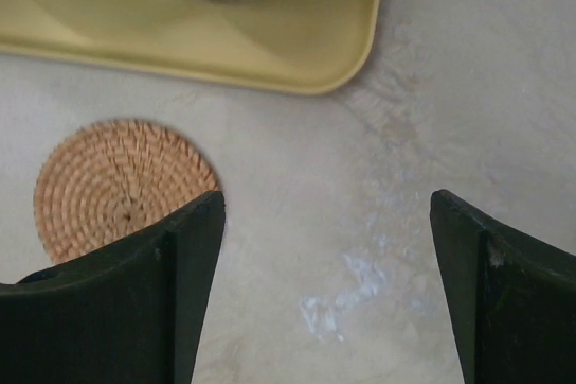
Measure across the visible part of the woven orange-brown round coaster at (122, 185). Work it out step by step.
Physical size ~ 10.1 cm
Edges: (34, 213), (191, 142)
Size in pixels = sqrt((191 - 34)**2 + (213 - 142)**2) = 172 px
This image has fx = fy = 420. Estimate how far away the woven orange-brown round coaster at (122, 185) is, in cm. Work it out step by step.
Depth = focal length * physical size / size in pixels = 420 * 10.1 / 172 = 24.7 cm
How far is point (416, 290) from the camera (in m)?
0.254
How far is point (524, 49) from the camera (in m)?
0.237
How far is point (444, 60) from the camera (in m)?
0.236
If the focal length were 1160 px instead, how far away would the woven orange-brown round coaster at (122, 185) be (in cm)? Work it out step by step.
Depth = focal length * physical size / size in pixels = 1160 * 10.1 / 172 = 68.1 cm
